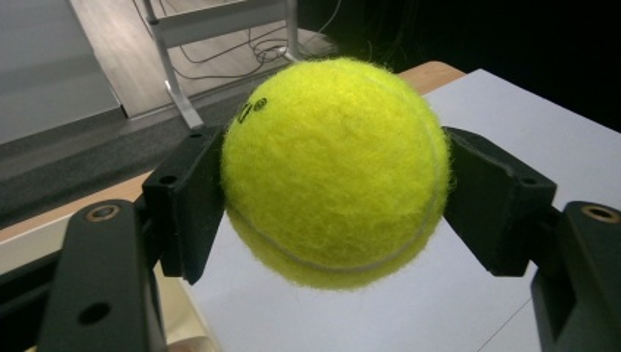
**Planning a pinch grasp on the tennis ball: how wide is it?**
2.7 inches

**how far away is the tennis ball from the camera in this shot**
3.3 inches

